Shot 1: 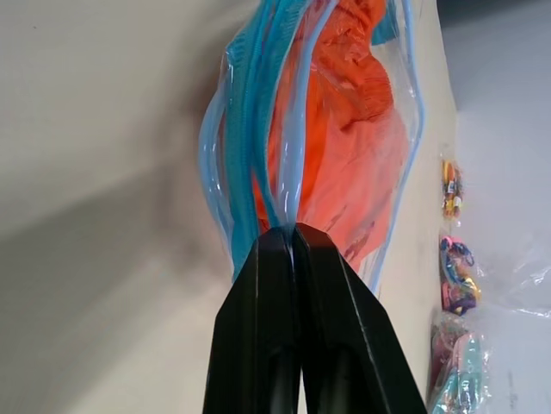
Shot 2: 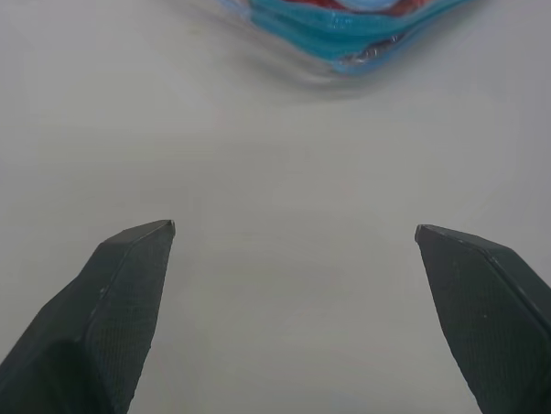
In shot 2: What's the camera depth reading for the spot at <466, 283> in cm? Estimated at 7.6 cm.
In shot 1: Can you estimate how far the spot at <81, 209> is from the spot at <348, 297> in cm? 9.1 cm or so.
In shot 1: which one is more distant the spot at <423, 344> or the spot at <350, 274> The spot at <423, 344> is deeper.
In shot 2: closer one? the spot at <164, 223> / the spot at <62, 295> Pretty sure it's the spot at <62, 295>.
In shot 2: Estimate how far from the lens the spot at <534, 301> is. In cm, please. I'd say 6.1 cm.
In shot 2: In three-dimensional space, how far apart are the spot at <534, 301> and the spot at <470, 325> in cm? Looks like 1.5 cm.
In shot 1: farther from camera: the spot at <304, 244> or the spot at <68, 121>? The spot at <68, 121> is deeper.
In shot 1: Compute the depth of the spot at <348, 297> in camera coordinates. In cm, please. About 6.6 cm from the camera.
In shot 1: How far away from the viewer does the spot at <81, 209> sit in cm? Looks like 11.1 cm.
